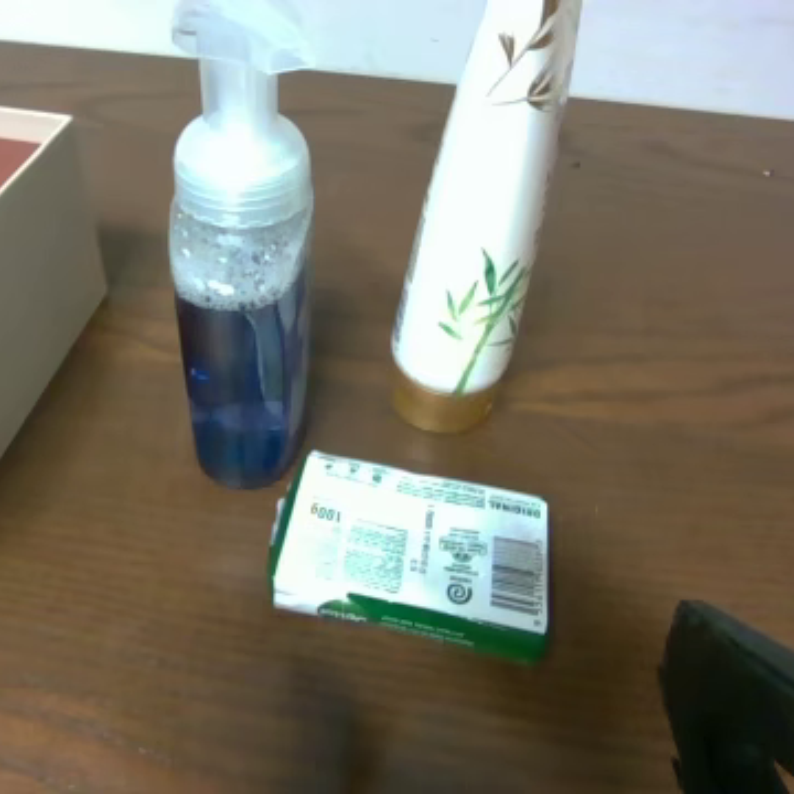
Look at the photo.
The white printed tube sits 17.6 centimetres from the gripper's fingertips.
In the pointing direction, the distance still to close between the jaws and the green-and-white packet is 11.9 centimetres.
